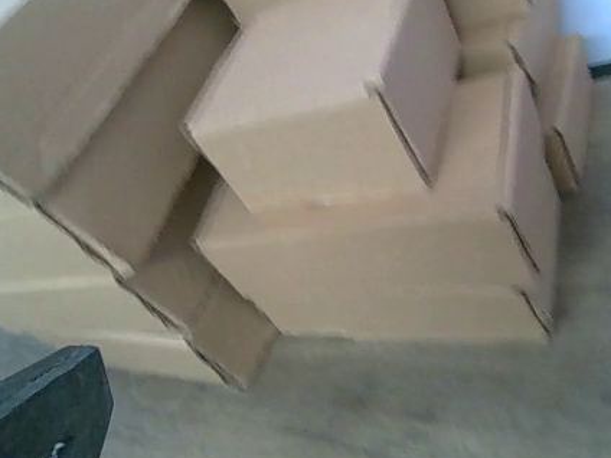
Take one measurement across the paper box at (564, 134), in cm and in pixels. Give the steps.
Actual span ≈ 10.3 cm
Opposite edges: (564, 38), (564, 193)
Span in the image = 193 - 38 = 155 px
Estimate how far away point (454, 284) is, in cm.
27.9
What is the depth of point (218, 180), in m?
0.356
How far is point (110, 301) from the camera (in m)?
0.322
